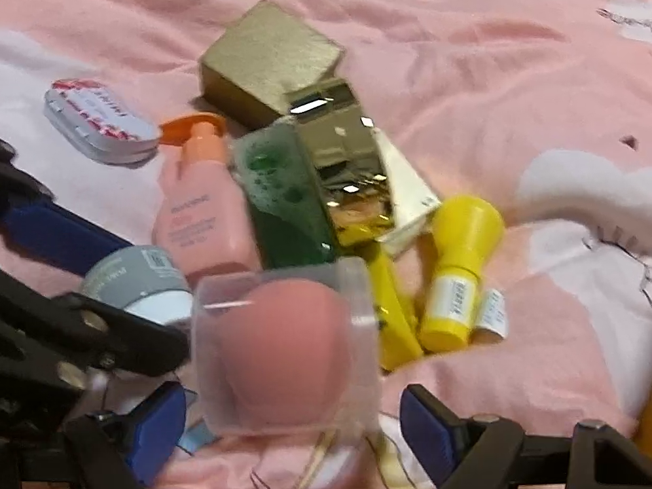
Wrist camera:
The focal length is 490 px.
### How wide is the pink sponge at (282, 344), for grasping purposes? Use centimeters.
Looks like 3.3 cm.

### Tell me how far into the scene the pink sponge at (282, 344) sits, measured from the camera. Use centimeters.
It's roughly 12.4 cm from the lens.

